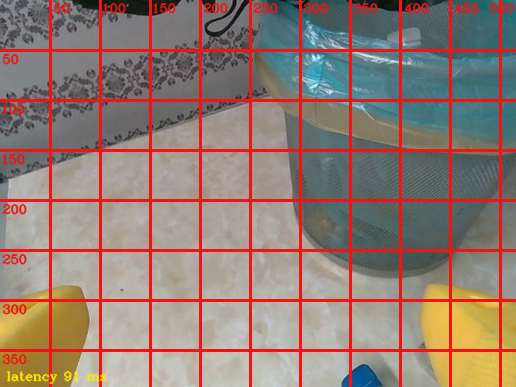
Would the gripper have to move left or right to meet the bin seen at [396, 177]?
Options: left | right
right
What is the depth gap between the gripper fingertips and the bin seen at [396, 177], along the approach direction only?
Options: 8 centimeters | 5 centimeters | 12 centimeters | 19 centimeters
19 centimeters
